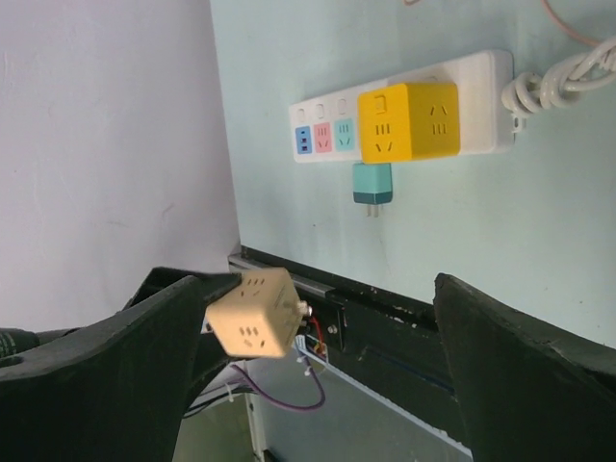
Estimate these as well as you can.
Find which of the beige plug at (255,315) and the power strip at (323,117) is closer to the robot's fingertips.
beige plug

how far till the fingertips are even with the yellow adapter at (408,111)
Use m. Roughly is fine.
0.18

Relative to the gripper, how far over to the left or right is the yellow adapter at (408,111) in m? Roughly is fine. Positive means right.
0.07

